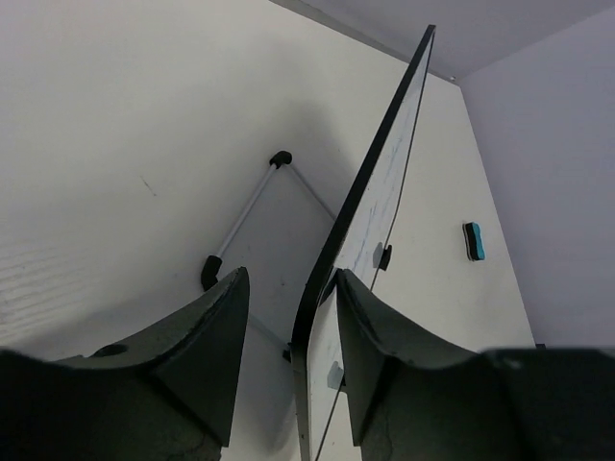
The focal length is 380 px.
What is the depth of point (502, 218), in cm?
99.3
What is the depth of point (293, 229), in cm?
34.5
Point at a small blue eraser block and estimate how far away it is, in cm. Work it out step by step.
Pixel: (475, 249)
Endpoints: (470, 223), (477, 260)
Apparent size = √((477 - 470)² + (260 - 223)²) = 38 px
True size ≈ 7.0 cm
Distance = focal length × true size / apparent size = 380 × 7.0 / 38 = 70.0 cm
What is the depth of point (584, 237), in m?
0.89
